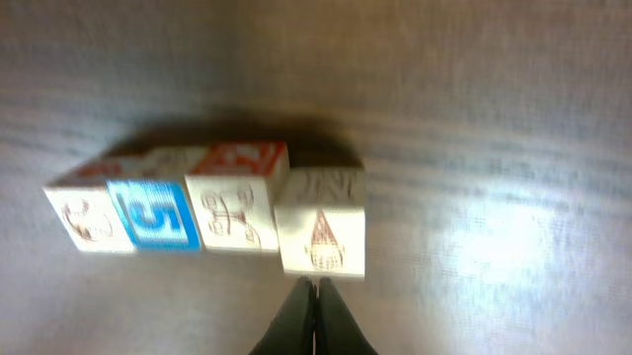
Question: Say the depth of the spot at pixel column 139, row 263.
Answer: Approximately 6.9 inches.

Question: Compute the norm of the vector from the spot at pixel column 220, row 182 to the spot at pixel column 396, row 200.
Answer: About 2.8 inches apart.

Question: the depth at the spot at pixel column 219, row 276?
Answer: About 6.7 inches from the camera.

Question: Looking at this photo, what's the depth of the spot at pixel column 147, row 55?
Answer: It's roughly 4.7 inches from the lens.

Question: Find the depth of the spot at pixel column 363, row 177.
Answer: Depth: 4.9 inches.

Question: depth of the spot at pixel column 396, row 200
Answer: It's roughly 5.2 inches from the lens.

Question: Estimate how far from the lens the spot at pixel column 229, row 162 is.
Answer: It's 4.6 inches away.

Question: Let me know the depth of the spot at pixel column 220, row 182.
Answer: 4.2 inches from the camera.

